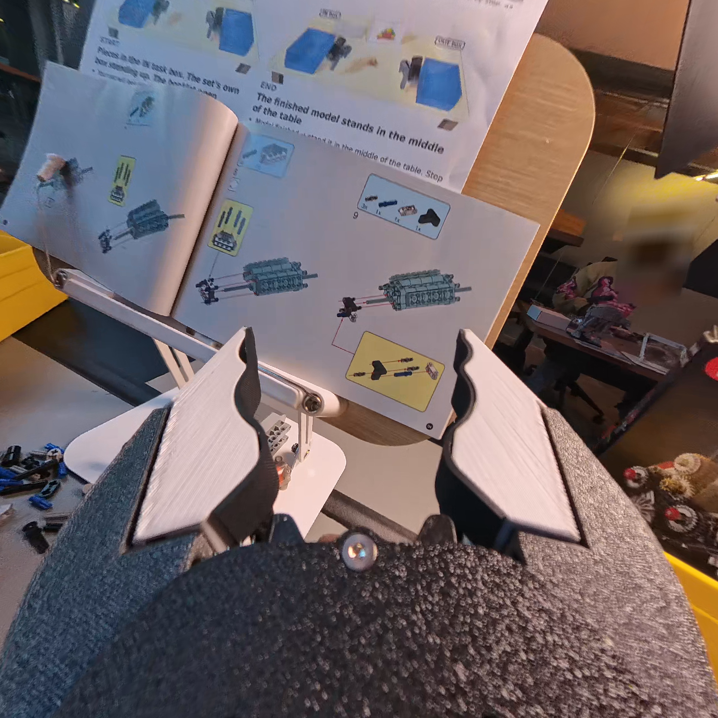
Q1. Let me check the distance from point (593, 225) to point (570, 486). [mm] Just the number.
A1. 3753

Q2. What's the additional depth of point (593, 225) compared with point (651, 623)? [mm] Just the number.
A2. 2798

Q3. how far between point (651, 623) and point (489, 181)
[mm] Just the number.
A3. 179

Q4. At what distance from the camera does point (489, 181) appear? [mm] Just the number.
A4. 161

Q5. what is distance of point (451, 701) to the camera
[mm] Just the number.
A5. 38

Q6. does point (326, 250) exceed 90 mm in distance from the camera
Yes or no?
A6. yes

